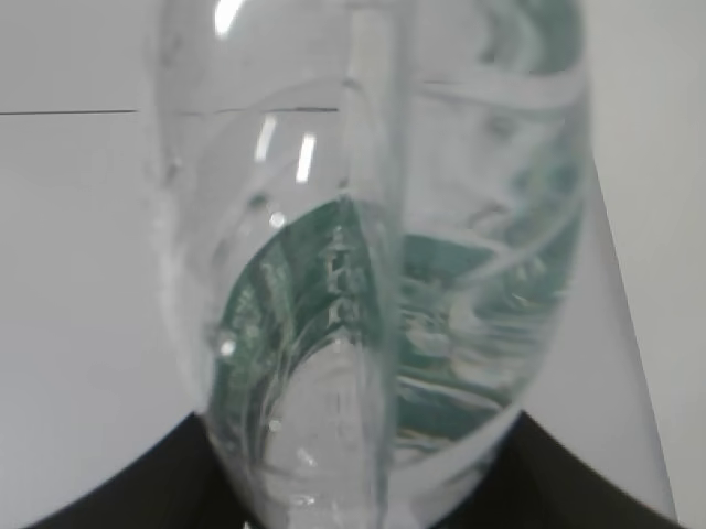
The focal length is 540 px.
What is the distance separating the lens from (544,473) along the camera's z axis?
0.256 feet

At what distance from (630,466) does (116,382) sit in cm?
36.4

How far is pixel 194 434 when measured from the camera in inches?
3.39

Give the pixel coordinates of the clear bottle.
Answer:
(375, 276)

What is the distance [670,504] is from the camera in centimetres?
38.2

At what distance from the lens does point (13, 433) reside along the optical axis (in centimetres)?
29.8

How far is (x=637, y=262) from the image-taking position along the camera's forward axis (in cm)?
41.4

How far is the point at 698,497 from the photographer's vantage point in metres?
0.352

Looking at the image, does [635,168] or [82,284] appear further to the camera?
[635,168]

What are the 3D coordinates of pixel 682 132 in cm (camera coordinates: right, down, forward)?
(21.6, -7.5, 35.9)

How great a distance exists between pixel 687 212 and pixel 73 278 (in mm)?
386

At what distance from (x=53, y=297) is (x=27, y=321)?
1.9 centimetres

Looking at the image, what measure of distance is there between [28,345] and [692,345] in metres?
0.407

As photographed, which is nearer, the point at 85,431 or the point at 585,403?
the point at 85,431

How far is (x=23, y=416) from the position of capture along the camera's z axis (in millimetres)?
301

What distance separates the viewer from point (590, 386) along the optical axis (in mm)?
419

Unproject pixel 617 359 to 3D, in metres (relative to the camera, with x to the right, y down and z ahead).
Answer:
(0.205, 0.088, 0.425)
